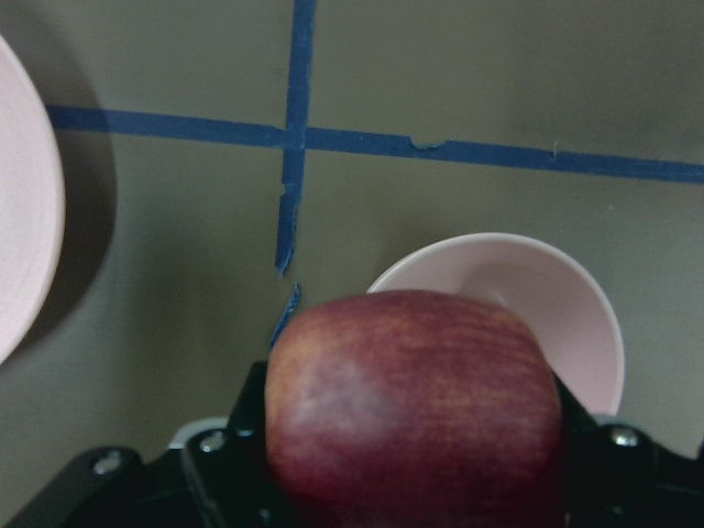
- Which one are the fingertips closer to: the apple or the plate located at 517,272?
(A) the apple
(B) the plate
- A
